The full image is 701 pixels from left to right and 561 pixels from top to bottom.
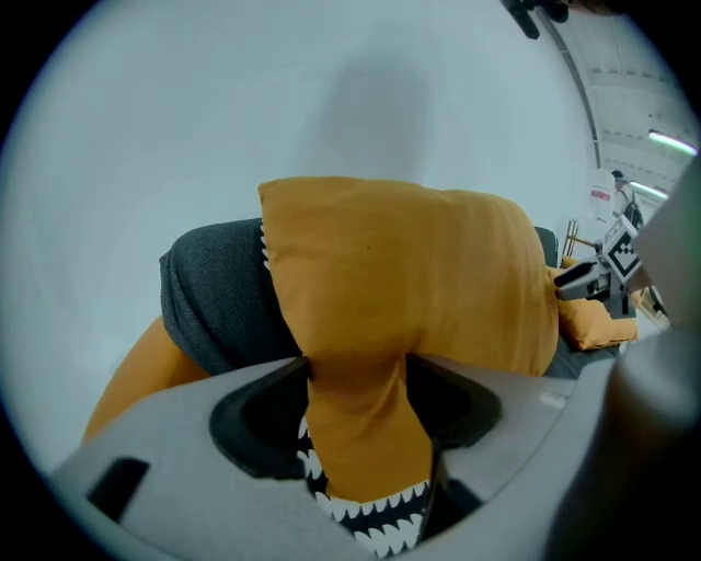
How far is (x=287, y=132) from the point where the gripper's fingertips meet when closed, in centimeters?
33.2

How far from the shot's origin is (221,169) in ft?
0.66

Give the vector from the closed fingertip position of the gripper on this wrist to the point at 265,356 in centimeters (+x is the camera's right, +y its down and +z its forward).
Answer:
(-15.6, 7.8, 12.8)

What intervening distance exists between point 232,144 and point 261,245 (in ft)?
0.61

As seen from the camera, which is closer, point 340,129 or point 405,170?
point 340,129

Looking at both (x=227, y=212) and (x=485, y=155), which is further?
(x=485, y=155)

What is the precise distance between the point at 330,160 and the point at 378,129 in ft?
0.37

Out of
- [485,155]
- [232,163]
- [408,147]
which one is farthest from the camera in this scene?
[485,155]

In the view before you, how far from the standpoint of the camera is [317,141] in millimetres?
230

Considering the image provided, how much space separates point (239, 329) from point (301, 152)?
0.30 m

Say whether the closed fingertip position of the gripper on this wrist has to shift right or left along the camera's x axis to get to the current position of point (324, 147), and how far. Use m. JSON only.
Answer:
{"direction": "left", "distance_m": 0.060}

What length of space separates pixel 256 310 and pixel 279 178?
0.712 feet

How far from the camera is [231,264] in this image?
0.20m

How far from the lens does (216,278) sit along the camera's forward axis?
0.651ft

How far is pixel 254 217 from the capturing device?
0.25 m

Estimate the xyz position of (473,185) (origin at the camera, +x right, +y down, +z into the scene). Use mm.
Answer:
(315, -244, 353)

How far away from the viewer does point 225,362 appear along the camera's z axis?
202 mm

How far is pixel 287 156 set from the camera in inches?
8.94

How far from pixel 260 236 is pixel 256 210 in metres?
0.07

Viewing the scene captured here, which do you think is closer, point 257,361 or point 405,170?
point 257,361

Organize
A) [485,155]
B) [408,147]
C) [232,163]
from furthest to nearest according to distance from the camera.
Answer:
[485,155]
[408,147]
[232,163]

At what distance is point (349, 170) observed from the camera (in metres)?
0.27

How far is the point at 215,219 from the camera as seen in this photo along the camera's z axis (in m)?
0.23

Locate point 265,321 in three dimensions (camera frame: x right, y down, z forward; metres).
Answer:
(-0.136, 0.067, 0.228)

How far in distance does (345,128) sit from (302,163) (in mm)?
100

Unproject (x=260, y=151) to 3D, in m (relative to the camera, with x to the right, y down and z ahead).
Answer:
(-0.156, -0.206, 0.210)

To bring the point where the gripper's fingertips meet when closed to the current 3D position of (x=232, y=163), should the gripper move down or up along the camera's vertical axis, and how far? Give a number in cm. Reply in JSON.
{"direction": "up", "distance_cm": 24.0}
